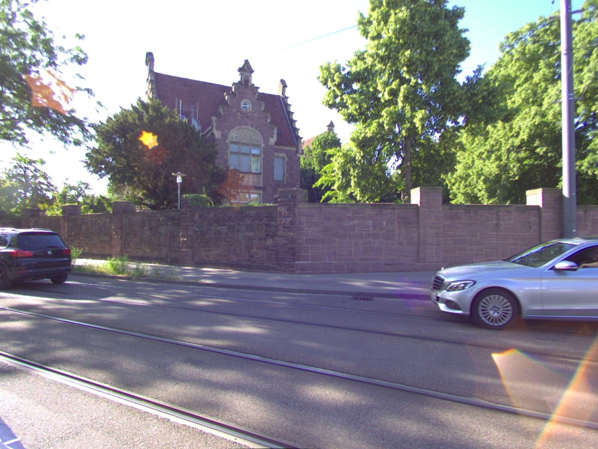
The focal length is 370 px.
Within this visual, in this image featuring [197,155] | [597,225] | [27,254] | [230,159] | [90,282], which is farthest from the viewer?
[230,159]

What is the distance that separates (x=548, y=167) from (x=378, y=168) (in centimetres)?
1781

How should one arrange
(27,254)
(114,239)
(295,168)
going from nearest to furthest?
1. (27,254)
2. (114,239)
3. (295,168)

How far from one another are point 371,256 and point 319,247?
1730 millimetres

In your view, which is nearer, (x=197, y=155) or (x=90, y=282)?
(x=90, y=282)

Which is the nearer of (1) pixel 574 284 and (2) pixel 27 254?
(1) pixel 574 284

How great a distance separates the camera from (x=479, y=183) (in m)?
40.3

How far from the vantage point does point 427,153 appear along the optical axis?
69.1 ft

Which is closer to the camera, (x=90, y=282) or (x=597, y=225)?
(x=90, y=282)

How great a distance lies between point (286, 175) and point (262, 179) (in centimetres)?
599

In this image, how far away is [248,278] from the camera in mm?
11377

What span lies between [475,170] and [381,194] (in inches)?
775

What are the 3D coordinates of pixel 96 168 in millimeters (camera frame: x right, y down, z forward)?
(-12307, -3313, 22000)

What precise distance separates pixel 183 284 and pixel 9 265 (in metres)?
4.53

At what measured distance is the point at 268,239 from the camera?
12.8 meters

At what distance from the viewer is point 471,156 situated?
4236 cm

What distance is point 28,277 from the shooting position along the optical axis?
30.1 ft

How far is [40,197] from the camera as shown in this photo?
4338 centimetres

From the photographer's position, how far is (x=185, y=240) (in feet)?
48.6

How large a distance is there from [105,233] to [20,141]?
386 inches

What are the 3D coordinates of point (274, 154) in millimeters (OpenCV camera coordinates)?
(-2747, -7653, 41857)

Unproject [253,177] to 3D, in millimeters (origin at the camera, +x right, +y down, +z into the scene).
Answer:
(-4530, -4535, 36680)

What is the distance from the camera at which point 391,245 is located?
40.8 feet
